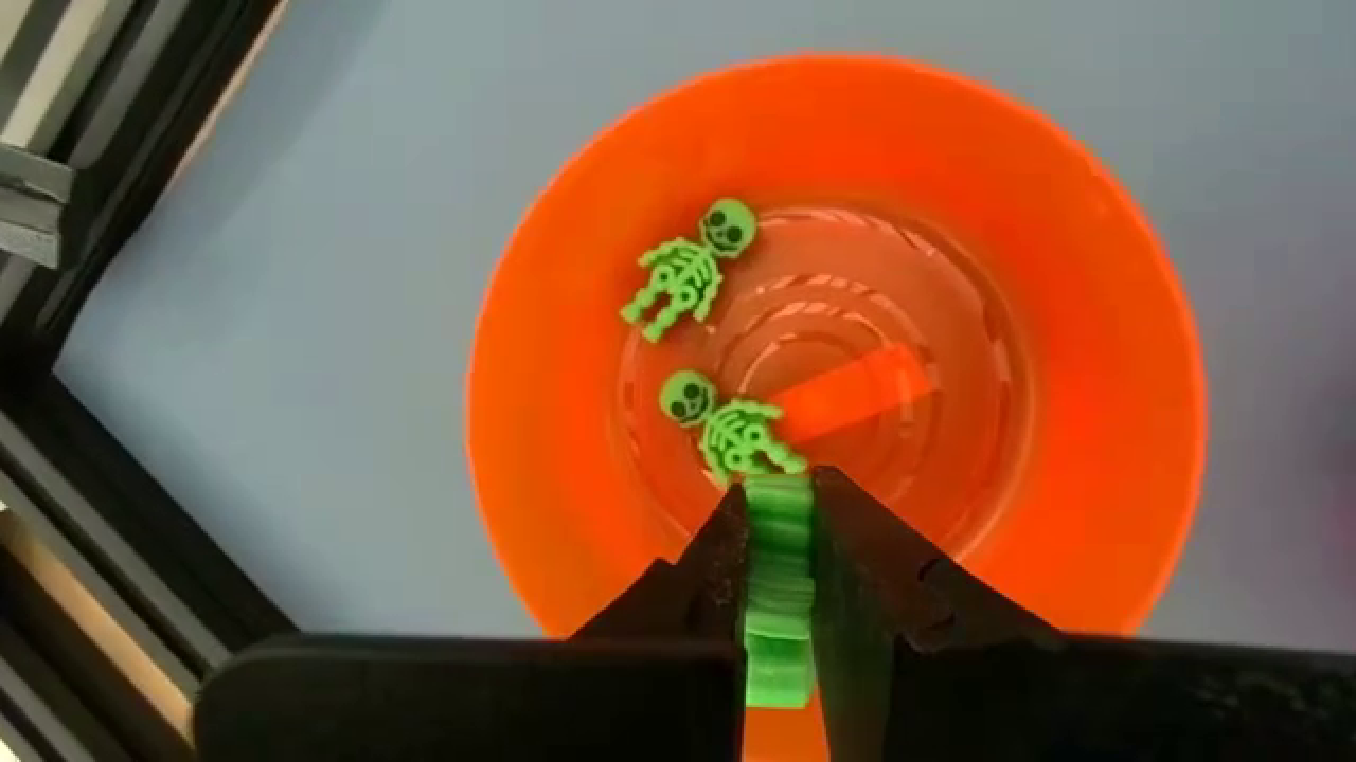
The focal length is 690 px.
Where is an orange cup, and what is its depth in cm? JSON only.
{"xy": [869, 136], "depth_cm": 12.1}
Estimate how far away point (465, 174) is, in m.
0.17
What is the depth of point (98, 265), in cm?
18.4
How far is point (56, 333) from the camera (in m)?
0.19
